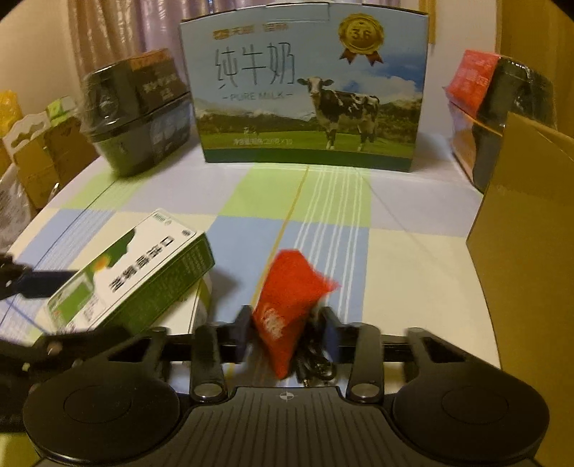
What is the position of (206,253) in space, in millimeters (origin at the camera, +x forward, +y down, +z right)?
(166, 3, -50)

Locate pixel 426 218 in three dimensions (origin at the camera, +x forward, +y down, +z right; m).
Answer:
(0.239, -0.029, 0.138)

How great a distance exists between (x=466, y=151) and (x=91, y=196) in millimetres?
535

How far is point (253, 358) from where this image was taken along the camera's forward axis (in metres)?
0.152

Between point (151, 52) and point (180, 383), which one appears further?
point (151, 52)

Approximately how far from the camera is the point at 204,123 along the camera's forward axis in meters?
0.304

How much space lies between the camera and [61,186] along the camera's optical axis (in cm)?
74.7

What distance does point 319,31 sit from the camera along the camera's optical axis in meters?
0.205

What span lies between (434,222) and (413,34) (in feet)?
0.649

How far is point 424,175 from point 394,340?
0.920 ft

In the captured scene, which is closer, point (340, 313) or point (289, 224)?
point (340, 313)

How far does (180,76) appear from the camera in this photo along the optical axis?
0.345 meters

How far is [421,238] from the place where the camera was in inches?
8.68

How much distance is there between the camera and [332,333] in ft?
0.338

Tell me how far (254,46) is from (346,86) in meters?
0.109

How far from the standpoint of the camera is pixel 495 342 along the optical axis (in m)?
0.141

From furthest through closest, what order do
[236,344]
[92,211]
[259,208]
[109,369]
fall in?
[92,211] > [259,208] > [236,344] > [109,369]

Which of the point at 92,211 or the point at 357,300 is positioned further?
the point at 92,211

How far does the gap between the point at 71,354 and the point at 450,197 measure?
35.3 centimetres

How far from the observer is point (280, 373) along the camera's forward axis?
12.6cm

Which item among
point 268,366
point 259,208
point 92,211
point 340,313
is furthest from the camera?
point 92,211

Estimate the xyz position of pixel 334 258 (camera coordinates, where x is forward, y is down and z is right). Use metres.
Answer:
(0.212, 0.008, 0.039)

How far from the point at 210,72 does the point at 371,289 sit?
28.5 centimetres
